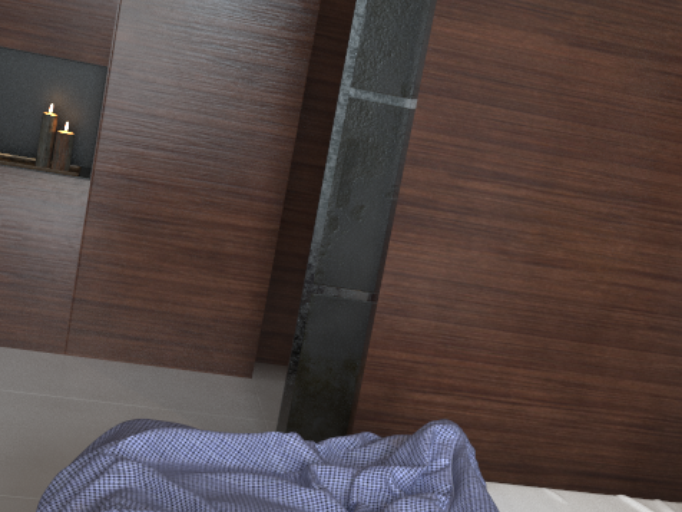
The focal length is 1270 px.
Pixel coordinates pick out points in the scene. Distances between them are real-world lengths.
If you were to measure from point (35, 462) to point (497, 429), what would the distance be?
1.70m

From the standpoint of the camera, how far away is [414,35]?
15.1 ft

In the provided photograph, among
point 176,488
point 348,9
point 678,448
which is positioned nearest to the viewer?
point 176,488

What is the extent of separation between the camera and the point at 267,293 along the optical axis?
5.89 meters

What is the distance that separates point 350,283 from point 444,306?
1.20 ft

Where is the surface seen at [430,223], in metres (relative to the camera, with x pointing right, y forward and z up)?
(0.33, 4.66, 0.12)

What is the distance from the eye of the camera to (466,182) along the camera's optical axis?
4.65 meters

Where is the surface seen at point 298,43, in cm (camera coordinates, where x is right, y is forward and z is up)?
(-18, 568, 95)

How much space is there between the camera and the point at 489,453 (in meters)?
4.89

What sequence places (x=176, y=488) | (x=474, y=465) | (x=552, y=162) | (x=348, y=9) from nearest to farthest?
(x=176, y=488) → (x=474, y=465) → (x=552, y=162) → (x=348, y=9)

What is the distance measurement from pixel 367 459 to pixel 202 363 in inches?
100

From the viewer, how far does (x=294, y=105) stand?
5.73m

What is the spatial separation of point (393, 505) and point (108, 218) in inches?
119

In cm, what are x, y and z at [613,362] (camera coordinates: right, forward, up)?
(107, 489, -42)

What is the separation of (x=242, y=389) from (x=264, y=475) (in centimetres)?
261

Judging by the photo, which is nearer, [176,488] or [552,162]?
[176,488]

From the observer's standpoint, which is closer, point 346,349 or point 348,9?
point 346,349

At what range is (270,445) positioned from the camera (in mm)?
3364

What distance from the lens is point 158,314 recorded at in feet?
19.1

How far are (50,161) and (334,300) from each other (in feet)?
5.46

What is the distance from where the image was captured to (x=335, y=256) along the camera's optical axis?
4730 mm

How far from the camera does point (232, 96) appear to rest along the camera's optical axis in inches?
224

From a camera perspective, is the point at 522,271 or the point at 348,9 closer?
the point at 522,271
